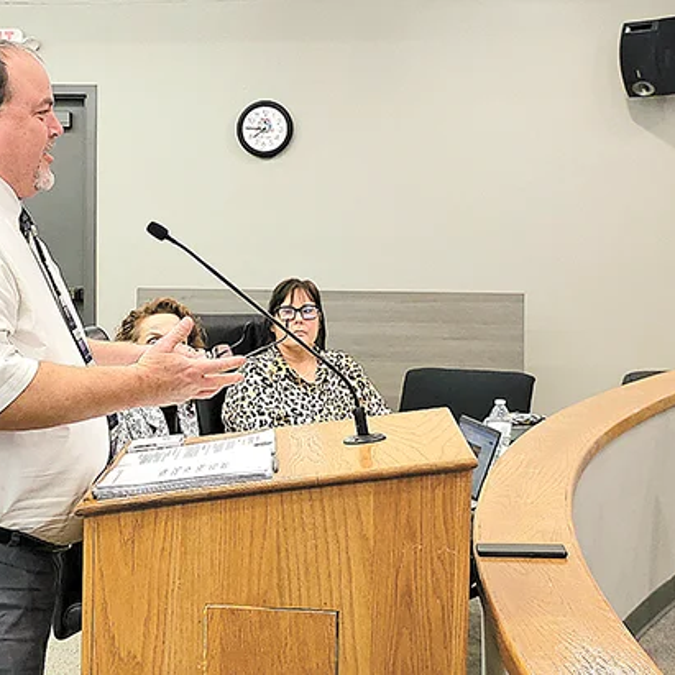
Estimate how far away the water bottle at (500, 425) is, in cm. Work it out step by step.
Endpoints: (503, 398), (497, 457)
Physical span ≈ 21.7 cm
Apparent span = √((503 − 497)² + (457 − 398)²) = 59 px
Focal length ≈ 1410 px
Distance = focal length × physical span ÷ apparent span = 1410 × 21.7 ÷ 59 = 518.6 cm
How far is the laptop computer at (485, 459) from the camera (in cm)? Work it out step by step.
Endpoints: (459, 417), (476, 505)
Physical span ≈ 23.6 cm
Apparent span = √((476 − 459)² + (505 − 417)²) = 90 px
Distance = focal length × physical span ÷ apparent span = 1410 × 23.6 ÷ 90 = 369.7 cm
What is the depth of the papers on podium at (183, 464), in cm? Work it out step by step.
Endpoints: (97, 480), (275, 457)
Physical span ≈ 24.9 cm
Apparent span = √((275 − 97)² + (480 − 457)²) = 179 px
Distance = focal length × physical span ÷ apparent span = 1410 × 24.9 ÷ 179 = 196.1 cm
